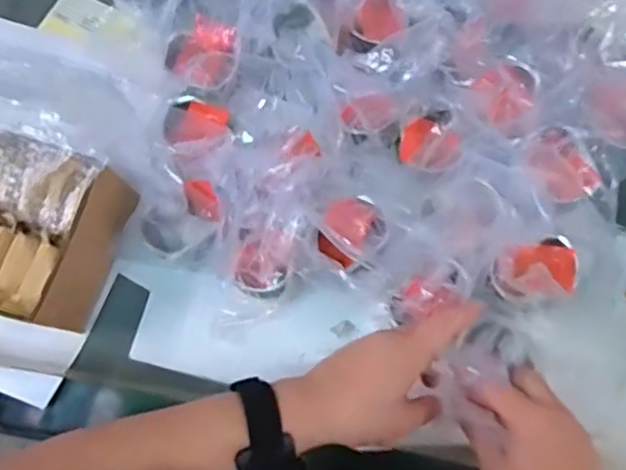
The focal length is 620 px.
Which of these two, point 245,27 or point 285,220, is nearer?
point 285,220

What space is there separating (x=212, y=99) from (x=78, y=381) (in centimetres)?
28.0

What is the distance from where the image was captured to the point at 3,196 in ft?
1.761

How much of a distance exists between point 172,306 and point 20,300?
0.132 m

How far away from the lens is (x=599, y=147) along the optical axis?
509mm

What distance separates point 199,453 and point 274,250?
0.584 feet

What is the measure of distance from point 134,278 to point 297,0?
0.299 m

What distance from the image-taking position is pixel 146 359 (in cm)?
57.3

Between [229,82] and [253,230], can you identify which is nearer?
[253,230]

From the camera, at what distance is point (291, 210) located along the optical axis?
504 mm

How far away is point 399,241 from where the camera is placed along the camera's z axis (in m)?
0.535

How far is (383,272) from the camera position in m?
0.541

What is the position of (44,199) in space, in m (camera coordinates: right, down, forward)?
(-0.222, -0.030, 0.529)

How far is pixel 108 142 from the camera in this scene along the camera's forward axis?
59.0cm

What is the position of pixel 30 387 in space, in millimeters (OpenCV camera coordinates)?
(-241, 131, 548)

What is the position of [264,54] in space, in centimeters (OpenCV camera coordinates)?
(-4.3, -16.5, 57.1)

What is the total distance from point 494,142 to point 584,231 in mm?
110

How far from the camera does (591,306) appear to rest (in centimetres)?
52.9

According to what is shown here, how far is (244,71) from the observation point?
22.87 inches

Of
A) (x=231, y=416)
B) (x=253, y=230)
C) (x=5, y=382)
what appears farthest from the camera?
(x=5, y=382)

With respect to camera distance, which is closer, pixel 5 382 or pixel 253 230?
pixel 253 230

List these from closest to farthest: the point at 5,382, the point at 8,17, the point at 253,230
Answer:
the point at 253,230, the point at 5,382, the point at 8,17

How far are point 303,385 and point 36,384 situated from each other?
0.897 ft
